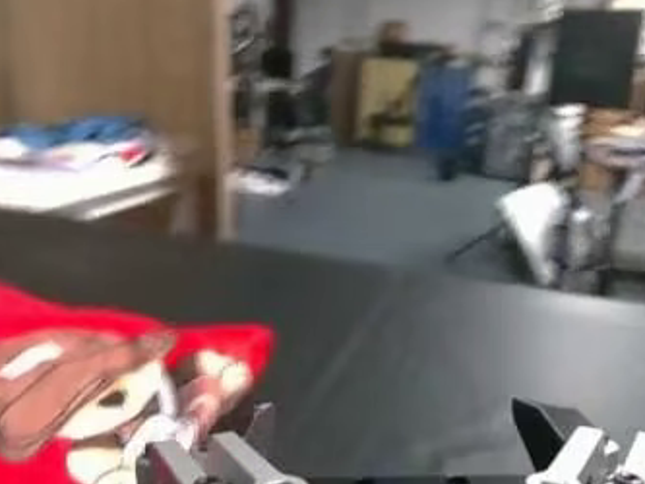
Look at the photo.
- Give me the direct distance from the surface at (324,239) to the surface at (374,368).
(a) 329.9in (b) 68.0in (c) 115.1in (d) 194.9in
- c
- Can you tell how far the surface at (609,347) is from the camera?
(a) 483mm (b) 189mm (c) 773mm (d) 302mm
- a
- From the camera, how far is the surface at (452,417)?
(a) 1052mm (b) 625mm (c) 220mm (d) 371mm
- d
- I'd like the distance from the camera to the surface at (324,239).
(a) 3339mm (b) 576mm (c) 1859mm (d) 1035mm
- a
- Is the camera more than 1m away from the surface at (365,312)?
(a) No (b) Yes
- a
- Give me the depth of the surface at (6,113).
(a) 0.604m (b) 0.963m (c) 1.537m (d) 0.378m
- c
